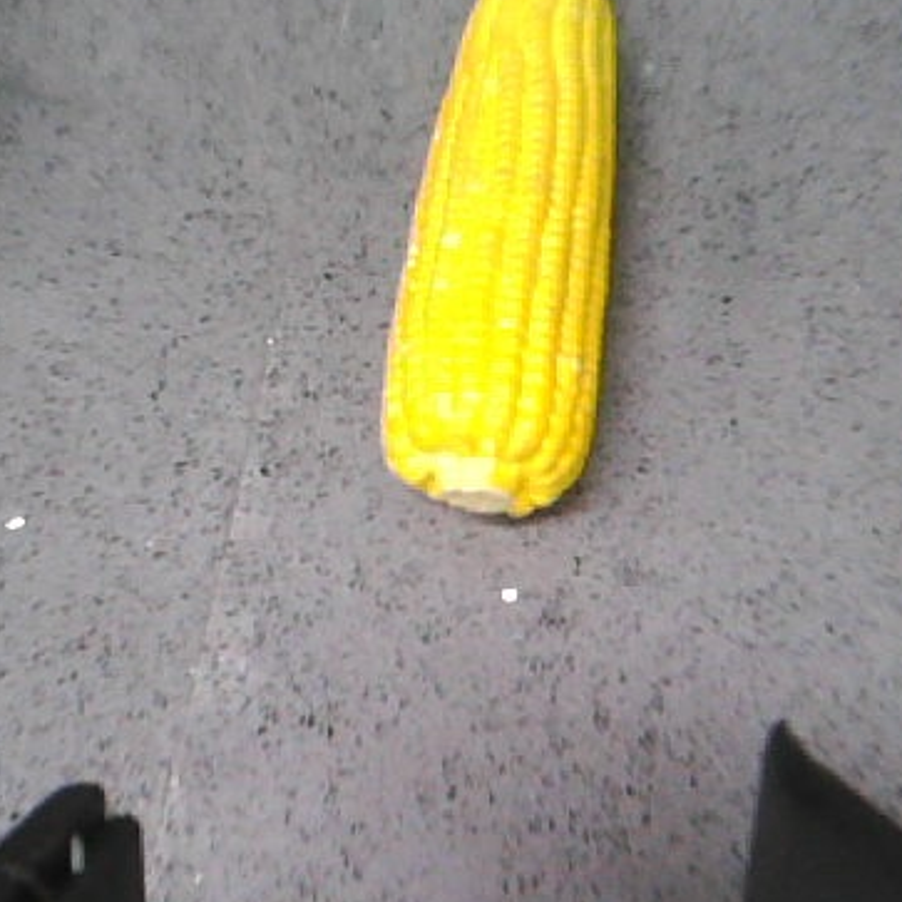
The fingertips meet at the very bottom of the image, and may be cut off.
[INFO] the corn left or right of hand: right
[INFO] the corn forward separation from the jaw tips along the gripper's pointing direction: 17.8 centimeters
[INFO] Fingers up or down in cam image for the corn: up
